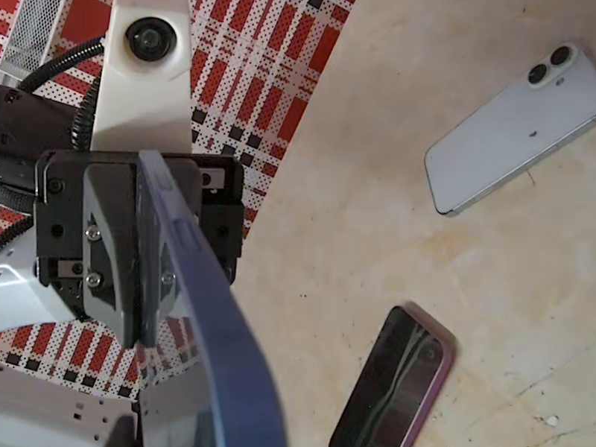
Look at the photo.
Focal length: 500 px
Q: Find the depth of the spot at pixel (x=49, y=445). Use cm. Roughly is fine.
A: 46
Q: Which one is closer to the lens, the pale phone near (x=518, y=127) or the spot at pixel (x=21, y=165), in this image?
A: spot at pixel (x=21, y=165)
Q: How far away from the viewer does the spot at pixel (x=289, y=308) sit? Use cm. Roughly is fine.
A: 64
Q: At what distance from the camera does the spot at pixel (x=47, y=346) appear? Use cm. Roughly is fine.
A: 80
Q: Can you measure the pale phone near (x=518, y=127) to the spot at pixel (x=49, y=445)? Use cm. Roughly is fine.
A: 48
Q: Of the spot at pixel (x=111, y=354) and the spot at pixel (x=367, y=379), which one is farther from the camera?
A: spot at pixel (x=111, y=354)
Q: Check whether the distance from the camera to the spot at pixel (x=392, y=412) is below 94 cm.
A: yes
